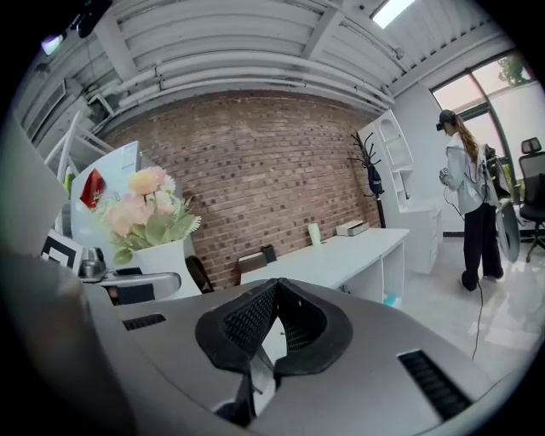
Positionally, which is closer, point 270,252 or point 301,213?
point 270,252

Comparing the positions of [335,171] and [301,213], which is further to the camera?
[335,171]

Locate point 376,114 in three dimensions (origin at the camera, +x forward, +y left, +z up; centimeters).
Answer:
(174.1, -197.0, 203.0)

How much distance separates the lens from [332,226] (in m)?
1.25

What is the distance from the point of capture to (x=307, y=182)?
47.23 inches

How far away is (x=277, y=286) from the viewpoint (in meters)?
0.10

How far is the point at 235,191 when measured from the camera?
1.02 m

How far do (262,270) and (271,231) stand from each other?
0.34m

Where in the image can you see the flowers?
[145, 203]

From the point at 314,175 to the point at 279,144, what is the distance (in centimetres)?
46.2

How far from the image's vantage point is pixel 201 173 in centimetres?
94.8

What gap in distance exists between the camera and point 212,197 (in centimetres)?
96.7

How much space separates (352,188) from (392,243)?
87.3 cm

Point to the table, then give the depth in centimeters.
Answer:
[341, 255], 77.7 centimeters

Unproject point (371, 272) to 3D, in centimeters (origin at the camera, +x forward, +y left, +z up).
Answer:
(75.3, -67.3, -39.1)

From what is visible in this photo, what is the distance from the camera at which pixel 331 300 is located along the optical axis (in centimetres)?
7.4

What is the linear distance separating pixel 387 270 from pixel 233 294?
4.625 feet

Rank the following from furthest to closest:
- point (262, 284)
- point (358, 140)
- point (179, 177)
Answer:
point (358, 140) → point (179, 177) → point (262, 284)

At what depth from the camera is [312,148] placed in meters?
1.24
